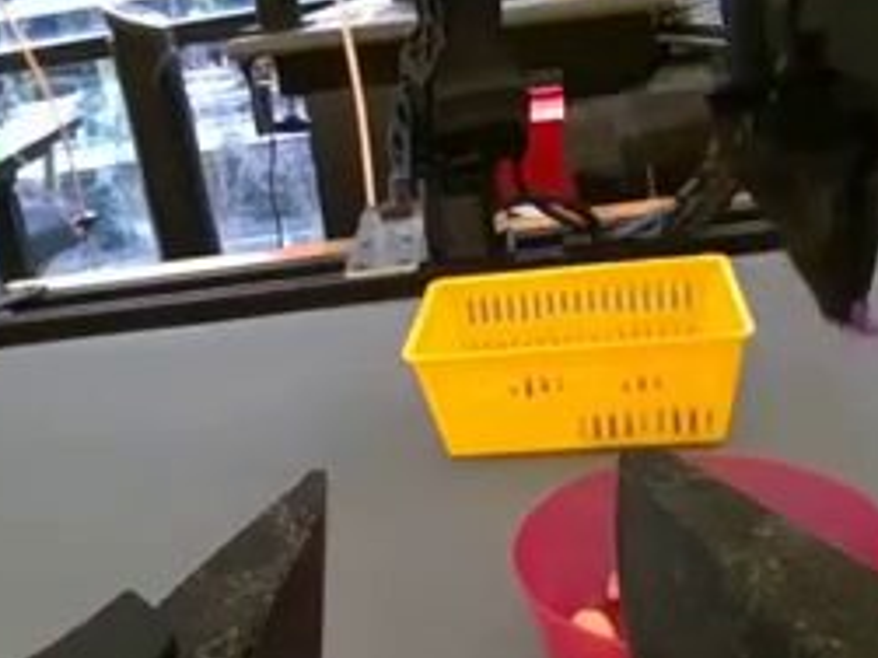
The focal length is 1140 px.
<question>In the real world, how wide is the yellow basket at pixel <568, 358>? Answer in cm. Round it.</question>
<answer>14</answer>
